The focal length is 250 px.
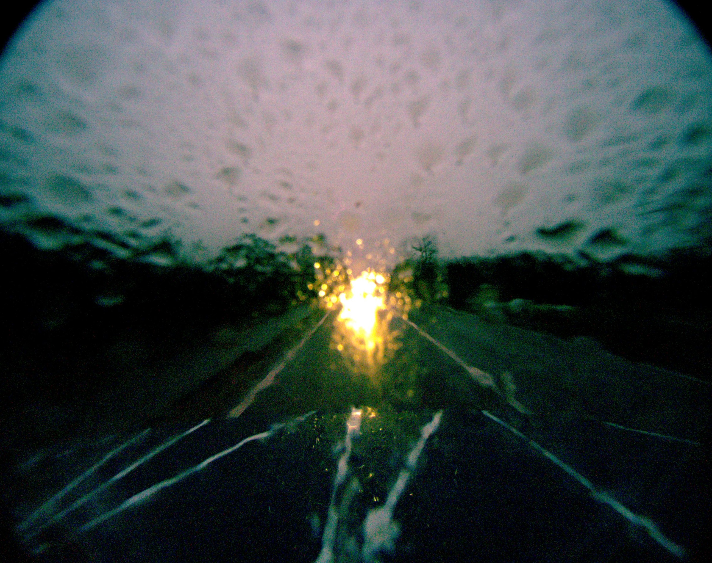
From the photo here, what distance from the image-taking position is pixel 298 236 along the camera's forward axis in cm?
5498

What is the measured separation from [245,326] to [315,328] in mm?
3949

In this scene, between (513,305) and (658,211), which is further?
(513,305)

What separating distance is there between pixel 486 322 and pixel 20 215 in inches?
2252

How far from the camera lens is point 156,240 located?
54.2 meters

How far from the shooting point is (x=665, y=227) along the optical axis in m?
17.7

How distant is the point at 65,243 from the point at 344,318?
5412cm

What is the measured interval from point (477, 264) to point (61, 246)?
71010 millimetres

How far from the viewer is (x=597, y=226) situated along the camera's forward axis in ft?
5.79

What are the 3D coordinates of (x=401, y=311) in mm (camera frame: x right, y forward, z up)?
(2472, 13945, -1500)

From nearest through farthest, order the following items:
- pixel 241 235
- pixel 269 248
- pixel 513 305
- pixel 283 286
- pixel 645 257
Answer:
1. pixel 283 286
2. pixel 513 305
3. pixel 645 257
4. pixel 241 235
5. pixel 269 248

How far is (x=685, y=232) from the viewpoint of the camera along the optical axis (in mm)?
18375

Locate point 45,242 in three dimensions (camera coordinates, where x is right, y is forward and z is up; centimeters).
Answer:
(-4272, 3422, 564)

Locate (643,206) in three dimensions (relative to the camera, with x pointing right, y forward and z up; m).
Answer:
(10.91, 9.54, 2.95)

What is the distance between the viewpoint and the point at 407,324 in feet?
31.4

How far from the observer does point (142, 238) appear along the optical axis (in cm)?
5279

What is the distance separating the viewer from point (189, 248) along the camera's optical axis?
235 ft

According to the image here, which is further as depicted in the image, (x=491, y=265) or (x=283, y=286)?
(x=491, y=265)

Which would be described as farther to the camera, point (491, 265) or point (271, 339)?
point (491, 265)

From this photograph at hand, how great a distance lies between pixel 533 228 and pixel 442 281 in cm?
3604

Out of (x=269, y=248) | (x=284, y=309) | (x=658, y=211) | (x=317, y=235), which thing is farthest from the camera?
(x=269, y=248)

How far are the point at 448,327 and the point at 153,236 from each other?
66.0 metres

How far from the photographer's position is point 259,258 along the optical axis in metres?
73.0
